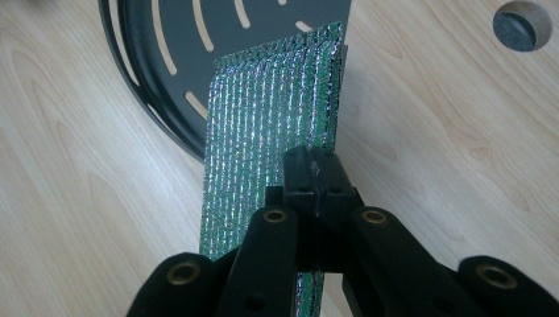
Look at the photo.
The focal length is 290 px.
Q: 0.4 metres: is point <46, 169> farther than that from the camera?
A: no
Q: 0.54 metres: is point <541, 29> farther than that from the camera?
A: no
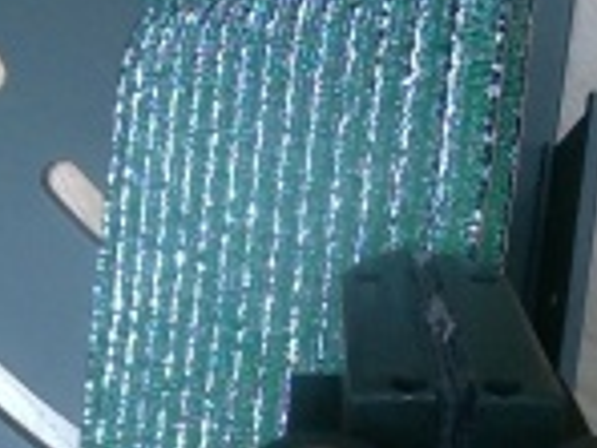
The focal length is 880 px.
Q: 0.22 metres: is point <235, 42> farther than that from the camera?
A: no
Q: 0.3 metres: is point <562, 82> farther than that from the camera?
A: no
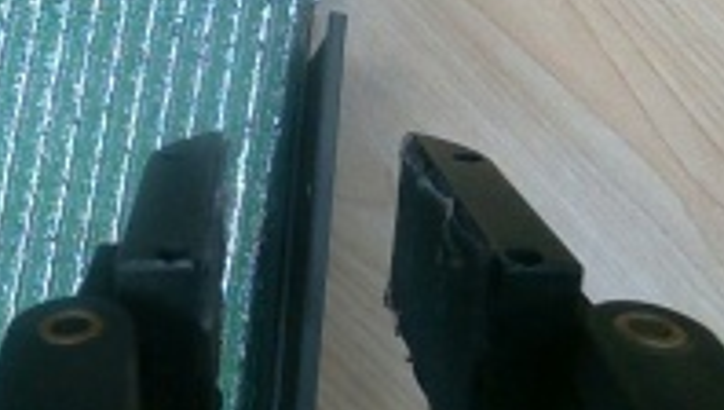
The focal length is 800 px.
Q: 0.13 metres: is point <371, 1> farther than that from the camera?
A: yes
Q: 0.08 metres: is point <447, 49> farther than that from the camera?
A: yes
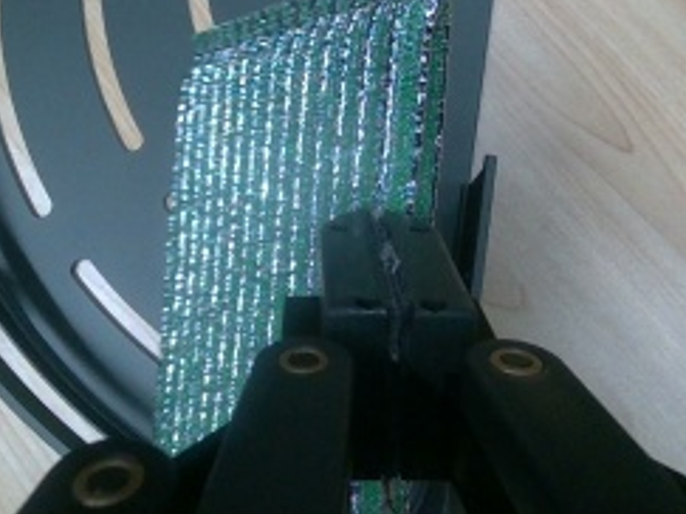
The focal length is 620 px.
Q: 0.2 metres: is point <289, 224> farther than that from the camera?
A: no
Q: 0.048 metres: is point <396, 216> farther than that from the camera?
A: yes
